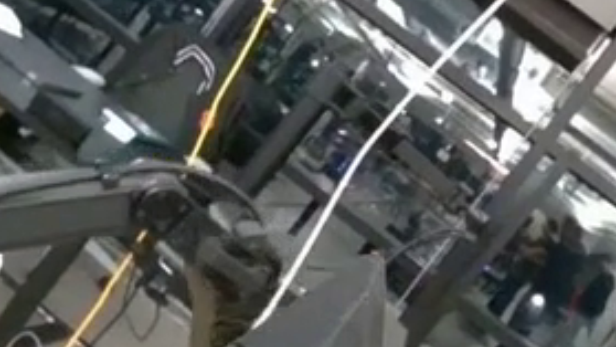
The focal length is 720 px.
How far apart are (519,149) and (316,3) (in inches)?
48.16

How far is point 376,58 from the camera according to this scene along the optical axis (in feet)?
11.395

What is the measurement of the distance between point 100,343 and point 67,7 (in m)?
1.750

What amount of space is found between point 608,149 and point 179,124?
2.004 m

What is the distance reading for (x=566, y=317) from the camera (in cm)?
341.8

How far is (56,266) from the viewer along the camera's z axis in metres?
2.436

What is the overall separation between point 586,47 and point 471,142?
713mm

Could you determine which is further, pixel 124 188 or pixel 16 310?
pixel 16 310

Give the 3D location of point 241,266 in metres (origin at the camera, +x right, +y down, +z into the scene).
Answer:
(-0.045, 0.068, 0.542)

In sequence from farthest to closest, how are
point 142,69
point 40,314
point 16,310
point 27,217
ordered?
point 142,69
point 40,314
point 16,310
point 27,217

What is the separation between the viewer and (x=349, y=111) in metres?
1.202

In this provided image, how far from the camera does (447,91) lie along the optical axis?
11.362 ft

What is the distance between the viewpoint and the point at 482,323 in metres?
3.501

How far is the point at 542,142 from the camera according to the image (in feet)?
10.953

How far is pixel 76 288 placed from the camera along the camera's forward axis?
9.902 ft

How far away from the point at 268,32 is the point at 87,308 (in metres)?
1.511

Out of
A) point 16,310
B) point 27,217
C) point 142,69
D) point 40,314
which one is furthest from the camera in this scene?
point 142,69

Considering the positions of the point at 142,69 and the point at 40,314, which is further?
the point at 142,69

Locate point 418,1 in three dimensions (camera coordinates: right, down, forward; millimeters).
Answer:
(546, -843, 3447)

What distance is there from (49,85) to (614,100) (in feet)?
8.159

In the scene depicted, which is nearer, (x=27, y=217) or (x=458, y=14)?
(x=27, y=217)

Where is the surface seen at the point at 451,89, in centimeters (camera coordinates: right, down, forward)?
(71.4, -41.4, 346.0)

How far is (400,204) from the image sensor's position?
3419 mm
